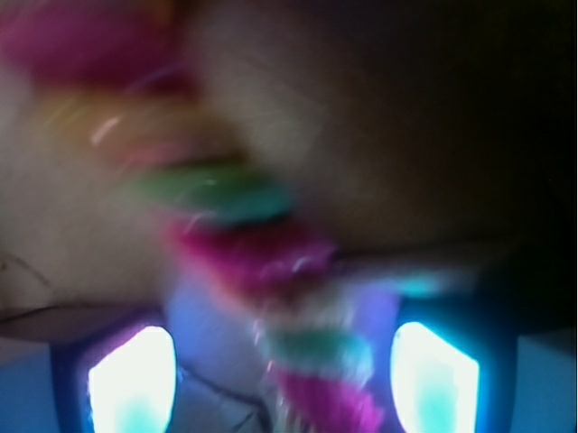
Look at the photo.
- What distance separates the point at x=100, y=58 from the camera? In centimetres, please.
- ~6.2 cm
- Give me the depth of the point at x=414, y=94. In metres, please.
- ~0.062 m
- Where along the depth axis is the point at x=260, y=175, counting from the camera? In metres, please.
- ~0.068 m
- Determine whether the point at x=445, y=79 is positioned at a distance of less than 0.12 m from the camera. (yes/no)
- Yes
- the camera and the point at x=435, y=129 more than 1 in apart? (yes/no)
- Yes
